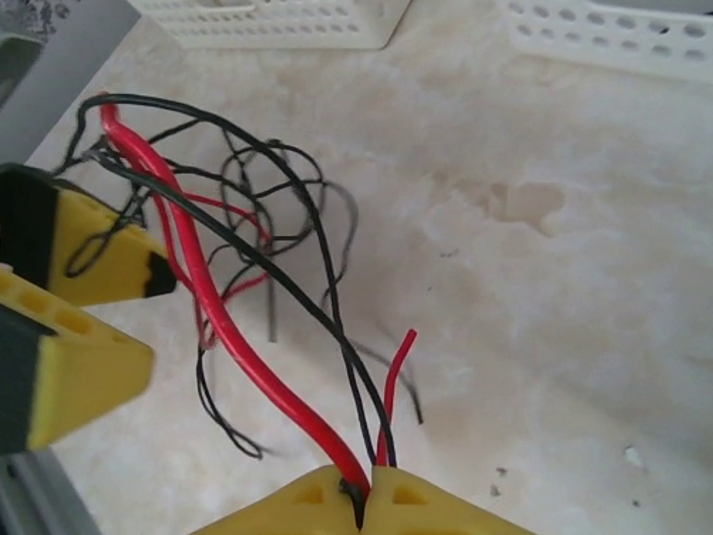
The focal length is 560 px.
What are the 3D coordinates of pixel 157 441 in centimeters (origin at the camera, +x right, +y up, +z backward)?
(-11.7, -10.3, -32.5)

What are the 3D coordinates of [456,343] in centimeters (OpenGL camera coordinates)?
(4.7, -3.6, -26.4)

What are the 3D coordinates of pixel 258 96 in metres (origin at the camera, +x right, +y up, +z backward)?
(-0.075, 0.131, -0.434)

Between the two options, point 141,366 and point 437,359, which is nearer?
point 141,366

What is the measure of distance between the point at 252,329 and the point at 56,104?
18.66 inches

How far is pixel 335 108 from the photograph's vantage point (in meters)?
0.384

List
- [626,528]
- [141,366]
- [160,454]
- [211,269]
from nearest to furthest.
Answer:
[141,366] → [626,528] → [160,454] → [211,269]

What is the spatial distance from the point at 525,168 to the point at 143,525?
0.282m

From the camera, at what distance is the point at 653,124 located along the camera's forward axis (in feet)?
0.876

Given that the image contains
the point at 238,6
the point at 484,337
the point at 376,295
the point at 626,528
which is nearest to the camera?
the point at 626,528

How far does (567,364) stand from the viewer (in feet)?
0.773

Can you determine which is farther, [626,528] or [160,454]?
[160,454]

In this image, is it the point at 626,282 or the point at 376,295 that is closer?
the point at 626,282

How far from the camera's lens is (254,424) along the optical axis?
29.8 centimetres

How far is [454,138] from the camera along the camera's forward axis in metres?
0.321

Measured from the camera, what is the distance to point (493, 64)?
0.334 meters

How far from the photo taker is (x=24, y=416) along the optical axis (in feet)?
0.482

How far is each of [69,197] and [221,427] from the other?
0.144 meters

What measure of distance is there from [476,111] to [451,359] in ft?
0.485

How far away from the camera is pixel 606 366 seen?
22.8 centimetres

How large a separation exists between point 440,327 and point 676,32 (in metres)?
0.164

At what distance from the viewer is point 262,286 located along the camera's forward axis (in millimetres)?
341

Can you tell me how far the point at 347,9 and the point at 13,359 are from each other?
0.967 feet
